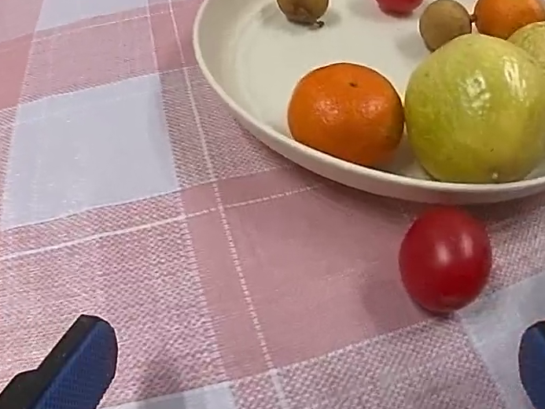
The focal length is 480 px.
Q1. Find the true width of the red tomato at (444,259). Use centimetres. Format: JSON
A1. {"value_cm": 2.8}

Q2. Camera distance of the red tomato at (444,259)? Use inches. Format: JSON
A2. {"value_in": 5.1}

